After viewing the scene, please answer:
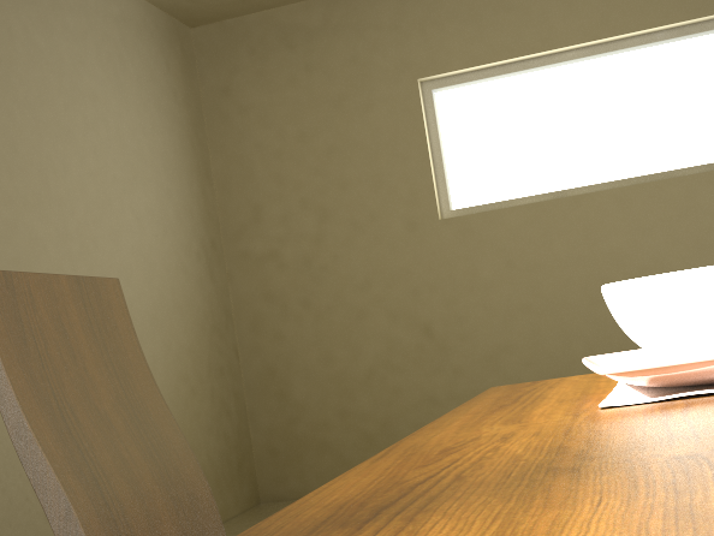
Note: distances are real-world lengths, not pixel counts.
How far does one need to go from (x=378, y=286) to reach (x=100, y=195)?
6.18 feet

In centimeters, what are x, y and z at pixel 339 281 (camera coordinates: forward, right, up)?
(643, -11, -8)

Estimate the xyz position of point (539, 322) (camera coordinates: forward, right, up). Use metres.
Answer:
(6.12, 1.04, -0.31)

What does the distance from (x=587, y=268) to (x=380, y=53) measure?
69.6 inches

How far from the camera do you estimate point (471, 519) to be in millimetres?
505

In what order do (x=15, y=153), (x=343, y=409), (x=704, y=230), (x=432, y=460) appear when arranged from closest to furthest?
(x=432, y=460)
(x=15, y=153)
(x=704, y=230)
(x=343, y=409)

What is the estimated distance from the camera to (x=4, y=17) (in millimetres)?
4591

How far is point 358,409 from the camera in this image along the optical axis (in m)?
6.37

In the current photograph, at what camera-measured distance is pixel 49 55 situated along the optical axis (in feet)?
16.1

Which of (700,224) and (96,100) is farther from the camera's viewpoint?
(700,224)

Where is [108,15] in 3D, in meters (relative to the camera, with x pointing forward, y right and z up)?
(5.60, -1.30, 1.32)

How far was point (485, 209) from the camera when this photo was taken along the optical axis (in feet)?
20.7

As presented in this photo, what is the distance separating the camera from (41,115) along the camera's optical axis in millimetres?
4750

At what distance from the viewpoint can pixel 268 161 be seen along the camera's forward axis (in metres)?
6.57

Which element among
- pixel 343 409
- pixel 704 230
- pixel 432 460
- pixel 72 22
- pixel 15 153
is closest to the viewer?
pixel 432 460

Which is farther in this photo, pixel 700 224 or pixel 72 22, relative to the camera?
pixel 700 224

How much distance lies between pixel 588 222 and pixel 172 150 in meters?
2.40

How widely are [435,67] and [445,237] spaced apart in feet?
3.28

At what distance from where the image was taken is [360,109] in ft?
21.1

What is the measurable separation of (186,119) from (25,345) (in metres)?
5.40

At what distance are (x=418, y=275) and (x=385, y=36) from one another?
144 centimetres

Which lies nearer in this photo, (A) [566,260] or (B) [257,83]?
(A) [566,260]

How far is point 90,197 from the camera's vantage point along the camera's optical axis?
5.07 metres
